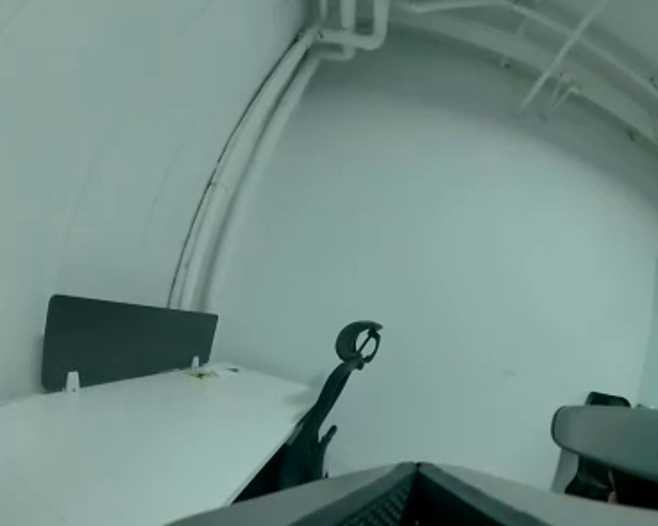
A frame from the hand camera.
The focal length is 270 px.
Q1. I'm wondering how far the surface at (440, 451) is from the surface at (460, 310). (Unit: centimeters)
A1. 85.6

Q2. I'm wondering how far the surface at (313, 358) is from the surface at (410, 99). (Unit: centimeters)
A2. 176.7

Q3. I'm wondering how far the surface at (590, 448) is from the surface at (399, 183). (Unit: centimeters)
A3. 164.3

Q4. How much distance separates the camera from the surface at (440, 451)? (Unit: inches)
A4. 47.1

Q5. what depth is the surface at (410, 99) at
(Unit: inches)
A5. 68.6

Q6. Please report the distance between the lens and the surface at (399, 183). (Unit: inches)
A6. 62.5

